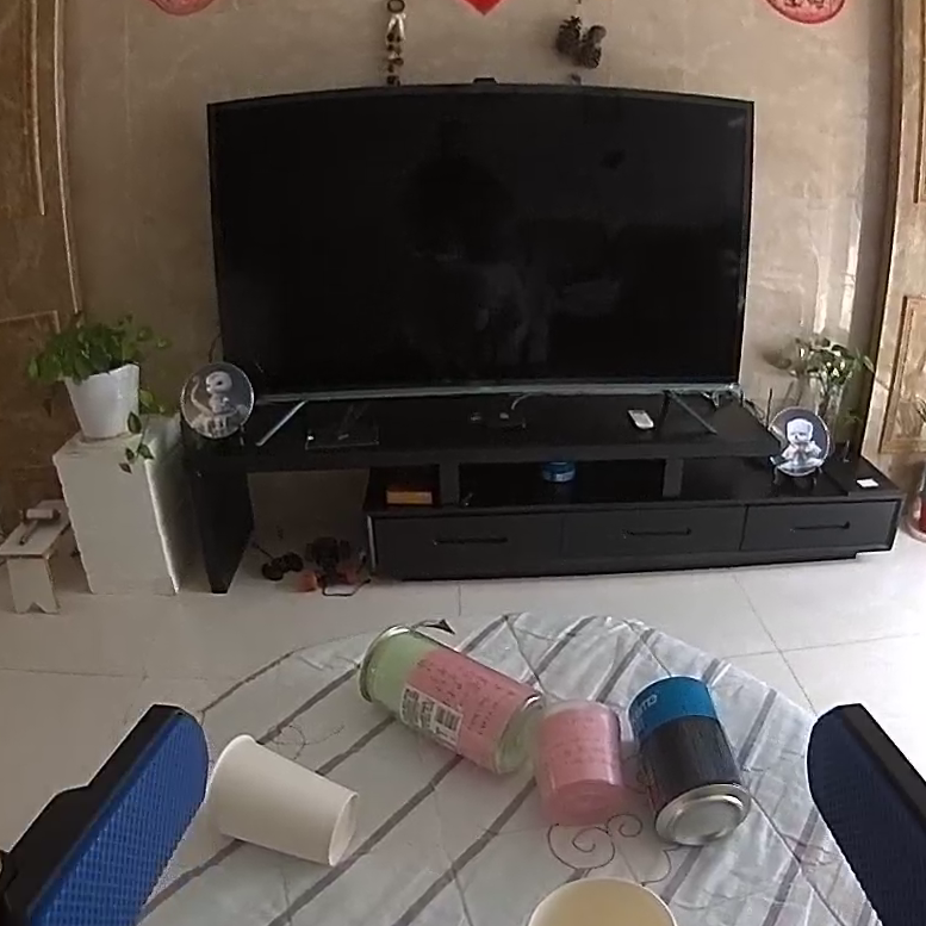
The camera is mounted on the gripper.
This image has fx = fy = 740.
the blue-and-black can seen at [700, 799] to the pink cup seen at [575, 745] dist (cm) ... 9.1
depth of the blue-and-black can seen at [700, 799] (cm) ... 42.3
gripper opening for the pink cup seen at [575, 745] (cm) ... 5.9
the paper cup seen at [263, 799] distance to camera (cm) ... 41.5
